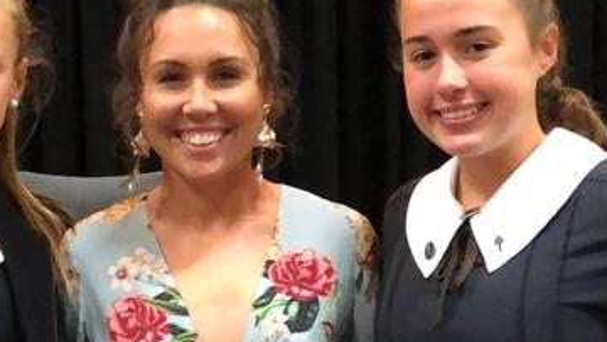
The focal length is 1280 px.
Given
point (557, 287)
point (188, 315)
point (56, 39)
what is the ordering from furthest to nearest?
point (56, 39) > point (188, 315) > point (557, 287)

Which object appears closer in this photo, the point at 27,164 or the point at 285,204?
the point at 285,204

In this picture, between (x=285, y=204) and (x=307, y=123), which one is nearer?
(x=285, y=204)

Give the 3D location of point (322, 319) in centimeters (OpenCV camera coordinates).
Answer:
(3, 22, 189)

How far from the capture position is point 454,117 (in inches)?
63.9

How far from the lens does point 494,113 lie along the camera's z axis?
5.31ft

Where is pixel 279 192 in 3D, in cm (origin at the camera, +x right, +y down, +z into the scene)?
(-4, 3, 203)

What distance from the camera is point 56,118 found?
4615mm

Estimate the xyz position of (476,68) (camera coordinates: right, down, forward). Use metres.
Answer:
(0.21, -0.13, 1.61)

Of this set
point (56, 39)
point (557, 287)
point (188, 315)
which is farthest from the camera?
point (56, 39)

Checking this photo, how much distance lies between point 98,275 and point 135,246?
0.07 metres

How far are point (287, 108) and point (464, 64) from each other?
21.5 inches

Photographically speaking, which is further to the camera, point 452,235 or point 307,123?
point 307,123

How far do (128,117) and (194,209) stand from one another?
18 cm

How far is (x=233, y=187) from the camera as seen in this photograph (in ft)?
6.56

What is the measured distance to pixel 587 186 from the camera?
5.16 ft

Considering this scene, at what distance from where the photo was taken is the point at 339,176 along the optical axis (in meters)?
4.68

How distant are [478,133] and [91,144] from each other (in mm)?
3141

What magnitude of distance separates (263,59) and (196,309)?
39 cm

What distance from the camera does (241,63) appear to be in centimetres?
192

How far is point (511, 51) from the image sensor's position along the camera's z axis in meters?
1.63

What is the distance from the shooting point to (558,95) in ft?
5.84

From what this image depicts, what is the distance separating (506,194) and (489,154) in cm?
6
